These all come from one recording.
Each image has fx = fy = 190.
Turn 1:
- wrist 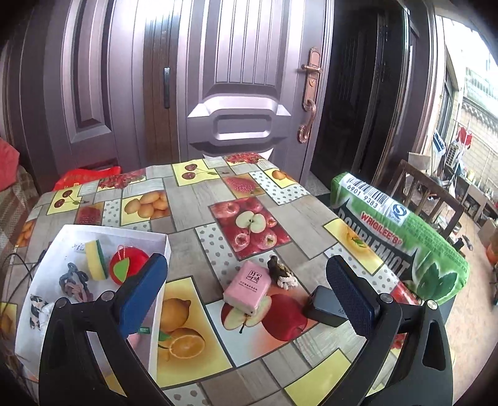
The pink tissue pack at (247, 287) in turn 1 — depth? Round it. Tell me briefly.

0.25 meters from the camera.

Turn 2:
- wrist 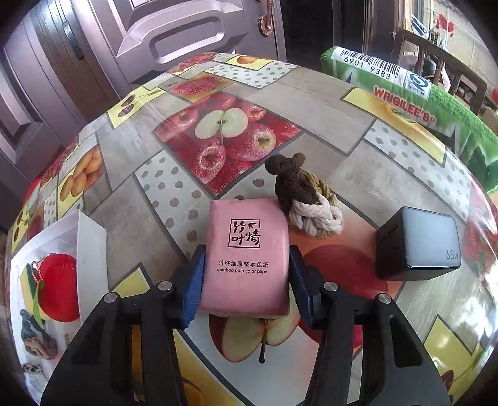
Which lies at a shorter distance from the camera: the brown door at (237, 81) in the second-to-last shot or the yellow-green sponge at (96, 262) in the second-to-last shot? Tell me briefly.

Looks like the yellow-green sponge.

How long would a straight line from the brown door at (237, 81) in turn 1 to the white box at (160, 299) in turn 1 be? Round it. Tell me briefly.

Close to 0.82 meters.

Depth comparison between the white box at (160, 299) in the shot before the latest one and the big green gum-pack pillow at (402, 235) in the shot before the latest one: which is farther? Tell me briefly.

The big green gum-pack pillow.

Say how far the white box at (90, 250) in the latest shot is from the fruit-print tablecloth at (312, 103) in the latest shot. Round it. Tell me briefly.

I'd say 0.29 meters.

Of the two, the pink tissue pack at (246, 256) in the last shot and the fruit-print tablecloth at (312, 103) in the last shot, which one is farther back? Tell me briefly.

the fruit-print tablecloth

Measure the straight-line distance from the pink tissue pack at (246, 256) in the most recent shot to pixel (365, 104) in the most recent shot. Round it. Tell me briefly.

That's roughly 0.24 meters.

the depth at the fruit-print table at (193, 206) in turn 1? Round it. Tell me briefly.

0.43 meters.

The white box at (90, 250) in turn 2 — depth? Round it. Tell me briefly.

Looks like 0.12 meters.

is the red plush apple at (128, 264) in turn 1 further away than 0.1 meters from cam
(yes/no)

Yes.

